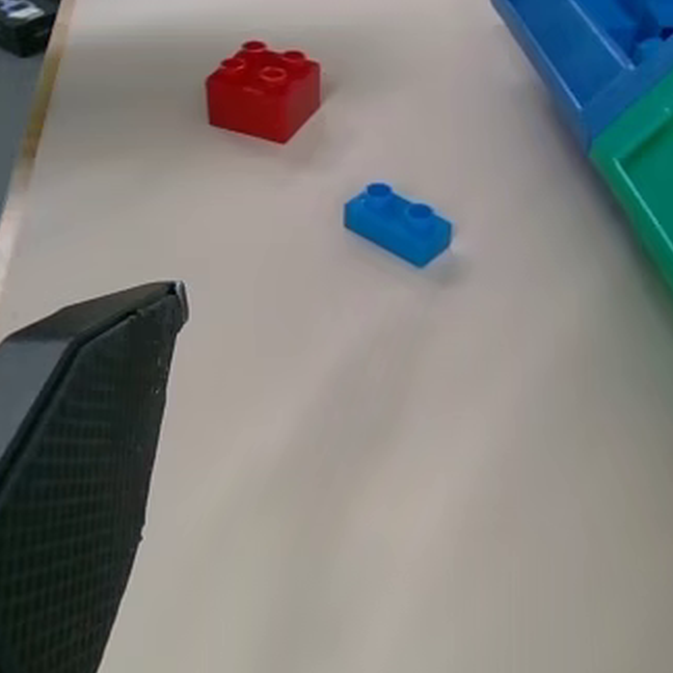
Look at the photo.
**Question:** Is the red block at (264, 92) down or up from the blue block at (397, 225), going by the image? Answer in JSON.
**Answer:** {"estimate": "up"}

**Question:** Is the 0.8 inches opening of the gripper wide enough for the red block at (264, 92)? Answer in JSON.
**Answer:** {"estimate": false}

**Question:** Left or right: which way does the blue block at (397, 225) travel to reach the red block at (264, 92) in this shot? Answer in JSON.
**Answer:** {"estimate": "left"}

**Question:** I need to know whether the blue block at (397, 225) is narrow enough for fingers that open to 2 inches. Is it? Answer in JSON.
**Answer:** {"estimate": true}

